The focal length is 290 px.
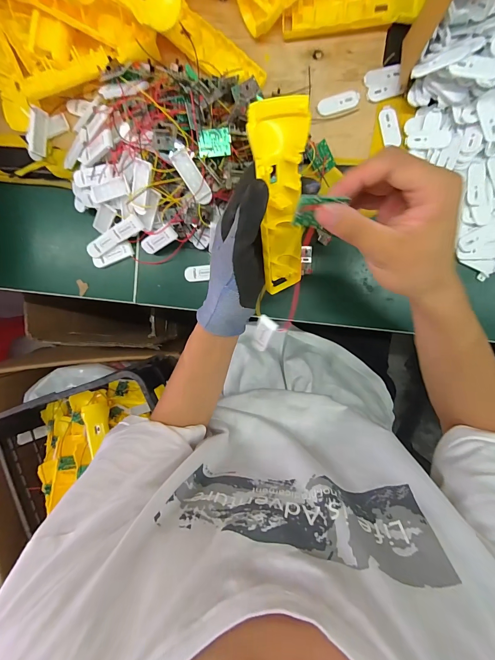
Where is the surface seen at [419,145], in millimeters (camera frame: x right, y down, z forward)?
(203, -219, 349)

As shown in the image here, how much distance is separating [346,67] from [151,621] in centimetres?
55.1

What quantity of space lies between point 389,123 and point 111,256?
39.0cm

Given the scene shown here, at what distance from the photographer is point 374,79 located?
347 millimetres

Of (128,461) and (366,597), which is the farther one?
(128,461)

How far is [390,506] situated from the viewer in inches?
10.92

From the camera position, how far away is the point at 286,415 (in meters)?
0.435

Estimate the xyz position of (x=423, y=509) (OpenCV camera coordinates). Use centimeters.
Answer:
(15.8, 16.1, 26.4)

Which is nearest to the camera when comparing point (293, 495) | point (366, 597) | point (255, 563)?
point (366, 597)

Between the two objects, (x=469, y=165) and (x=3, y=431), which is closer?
(x=469, y=165)

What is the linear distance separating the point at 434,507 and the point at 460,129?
40.5 cm

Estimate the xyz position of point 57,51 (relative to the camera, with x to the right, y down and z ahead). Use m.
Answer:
(-0.218, -0.319, 0.336)

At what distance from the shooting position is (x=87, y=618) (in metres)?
0.178

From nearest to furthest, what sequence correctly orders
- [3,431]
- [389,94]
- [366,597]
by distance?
[366,597]
[389,94]
[3,431]

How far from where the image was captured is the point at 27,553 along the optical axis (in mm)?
223

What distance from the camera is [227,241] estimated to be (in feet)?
0.817

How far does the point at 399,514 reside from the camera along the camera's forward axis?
0.267m

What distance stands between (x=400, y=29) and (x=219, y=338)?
1.330ft

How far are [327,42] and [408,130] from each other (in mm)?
142

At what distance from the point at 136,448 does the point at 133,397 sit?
1.158 feet

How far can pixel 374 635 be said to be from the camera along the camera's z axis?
0.570ft

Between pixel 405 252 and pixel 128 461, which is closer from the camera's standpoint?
pixel 405 252

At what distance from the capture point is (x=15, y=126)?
0.377m
